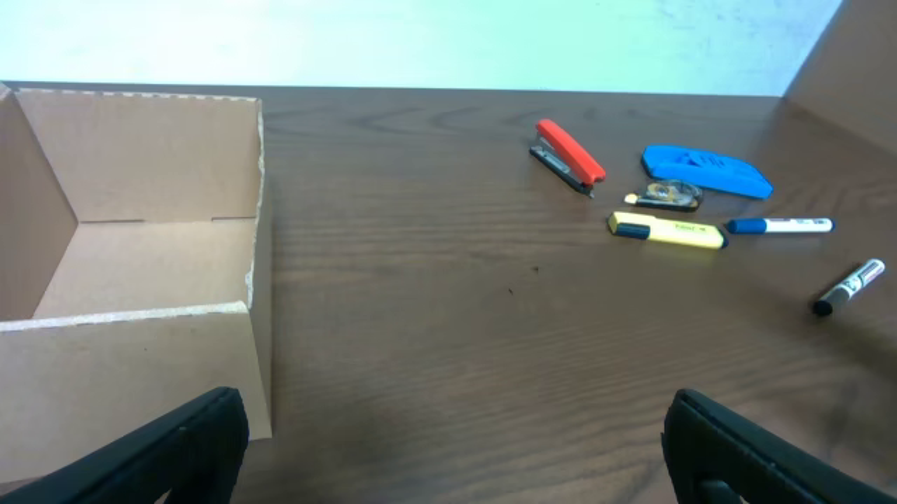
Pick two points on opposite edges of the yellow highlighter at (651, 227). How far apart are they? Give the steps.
Actual span ≈ 11.6 cm
Edges: (608, 221), (725, 238)
Span in pixels = √((725 − 608)² + (238 − 221)²) = 118 px
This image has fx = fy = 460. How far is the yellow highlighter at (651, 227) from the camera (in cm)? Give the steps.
Depth = focal length × actual span / span in pixels = 460 × 11.6 / 118 = 45.2 cm
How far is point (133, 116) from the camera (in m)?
0.28
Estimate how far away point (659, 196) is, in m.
0.48
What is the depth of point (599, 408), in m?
0.28
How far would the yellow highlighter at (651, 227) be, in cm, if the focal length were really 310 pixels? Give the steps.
Depth = focal length × actual span / span in pixels = 310 × 11.6 / 118 = 30.5 cm
